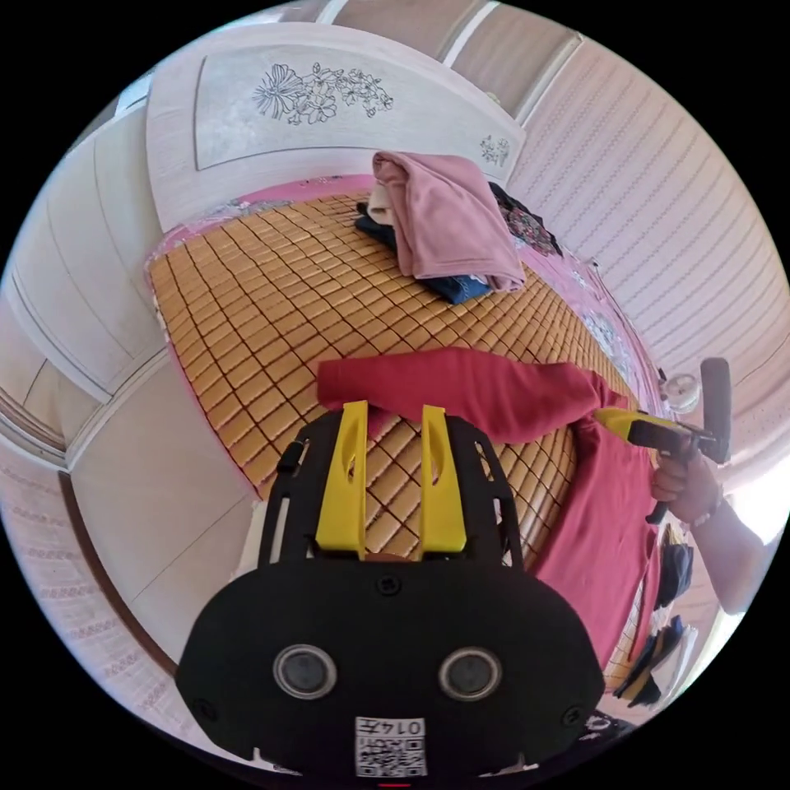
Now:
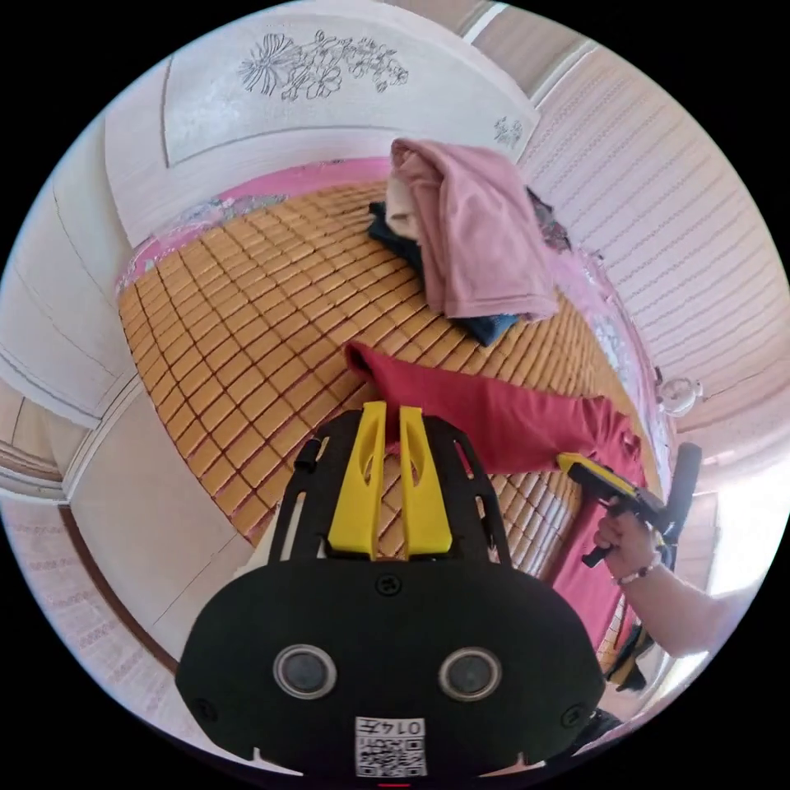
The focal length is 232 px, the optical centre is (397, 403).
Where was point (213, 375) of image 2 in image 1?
[219, 312]
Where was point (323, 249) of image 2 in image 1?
[318, 236]
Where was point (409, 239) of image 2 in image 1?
[386, 226]
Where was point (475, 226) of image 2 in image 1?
[436, 208]
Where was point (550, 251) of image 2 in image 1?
[536, 252]
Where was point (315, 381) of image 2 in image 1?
[298, 317]
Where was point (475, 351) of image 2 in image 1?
[446, 310]
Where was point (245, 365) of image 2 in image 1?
[245, 305]
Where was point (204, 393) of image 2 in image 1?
[209, 323]
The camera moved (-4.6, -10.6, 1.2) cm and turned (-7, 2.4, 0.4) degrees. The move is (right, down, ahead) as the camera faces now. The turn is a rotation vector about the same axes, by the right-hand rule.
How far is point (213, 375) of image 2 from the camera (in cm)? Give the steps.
In image 1: (219, 312)
Lens distortion: too large to triangulate
Estimated depth ≈ 18.0 cm
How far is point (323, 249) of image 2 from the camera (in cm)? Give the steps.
In image 1: (318, 236)
Lens distortion: too large to triangulate
Estimated depth ≈ 25.6 cm
